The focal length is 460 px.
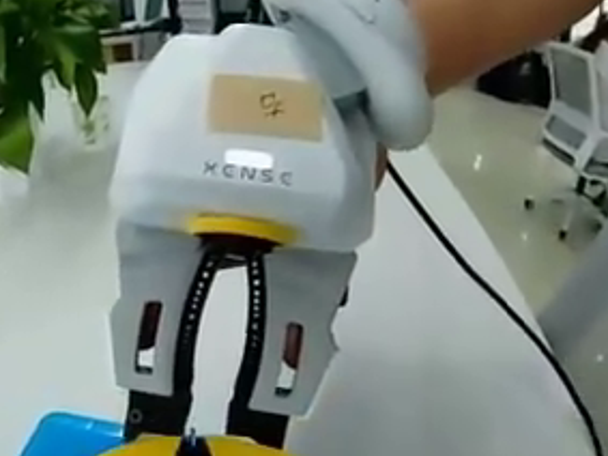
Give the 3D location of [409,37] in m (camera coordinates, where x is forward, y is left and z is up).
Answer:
(0.103, -0.028, 0.046)

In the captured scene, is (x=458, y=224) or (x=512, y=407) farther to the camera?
(x=458, y=224)

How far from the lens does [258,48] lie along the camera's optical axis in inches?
4.01

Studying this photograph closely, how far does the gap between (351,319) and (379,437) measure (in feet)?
0.374

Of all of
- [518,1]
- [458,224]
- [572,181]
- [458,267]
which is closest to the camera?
[518,1]

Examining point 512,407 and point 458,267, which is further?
point 458,267

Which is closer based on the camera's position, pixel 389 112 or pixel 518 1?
pixel 389 112

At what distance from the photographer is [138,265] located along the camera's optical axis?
153 millimetres

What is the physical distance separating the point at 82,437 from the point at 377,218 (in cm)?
38.9

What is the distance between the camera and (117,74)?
1.333 meters

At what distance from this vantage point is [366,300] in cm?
37.9

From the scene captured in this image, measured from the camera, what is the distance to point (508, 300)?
38.7 centimetres

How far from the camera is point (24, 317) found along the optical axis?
32.0 centimetres

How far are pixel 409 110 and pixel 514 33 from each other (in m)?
0.133

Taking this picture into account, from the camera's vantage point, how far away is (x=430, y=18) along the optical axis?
0.626 ft

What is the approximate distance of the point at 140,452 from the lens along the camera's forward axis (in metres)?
0.094

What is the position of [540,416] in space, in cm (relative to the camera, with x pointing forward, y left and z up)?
(27.2, -17.5, -12.6)

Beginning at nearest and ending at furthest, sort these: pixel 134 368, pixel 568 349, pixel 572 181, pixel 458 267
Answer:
pixel 134 368, pixel 568 349, pixel 458 267, pixel 572 181

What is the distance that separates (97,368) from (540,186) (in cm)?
304.5

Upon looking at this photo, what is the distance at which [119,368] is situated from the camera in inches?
5.92

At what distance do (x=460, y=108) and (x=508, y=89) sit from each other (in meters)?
0.870

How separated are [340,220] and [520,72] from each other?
5.442 meters

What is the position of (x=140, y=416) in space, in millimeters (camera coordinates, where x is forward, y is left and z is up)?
(149, 57, -70)
